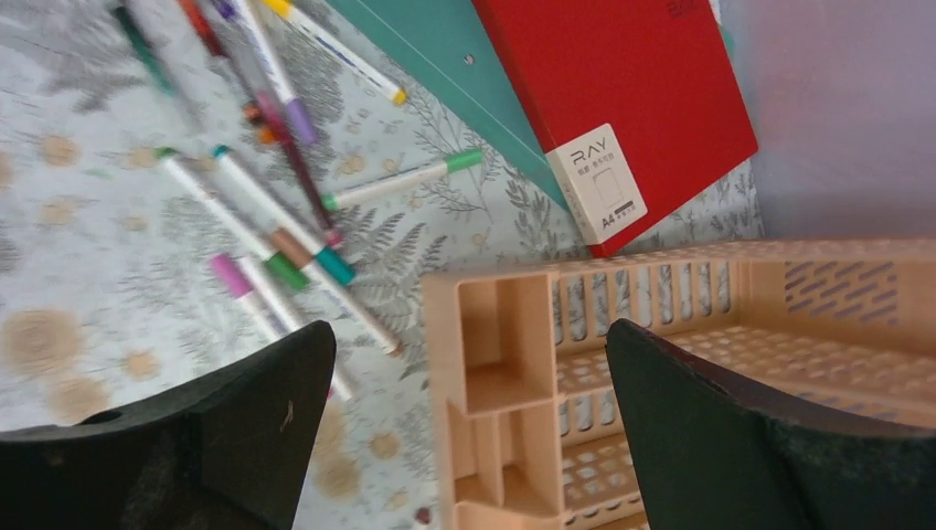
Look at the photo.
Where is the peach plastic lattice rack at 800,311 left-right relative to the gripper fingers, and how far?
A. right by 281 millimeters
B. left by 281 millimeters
A
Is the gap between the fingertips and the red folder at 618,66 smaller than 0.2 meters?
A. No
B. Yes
A
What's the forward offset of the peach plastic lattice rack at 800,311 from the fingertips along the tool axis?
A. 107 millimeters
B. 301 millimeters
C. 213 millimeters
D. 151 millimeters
D
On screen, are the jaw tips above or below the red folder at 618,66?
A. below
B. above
A
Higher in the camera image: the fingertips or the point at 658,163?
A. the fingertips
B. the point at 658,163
B
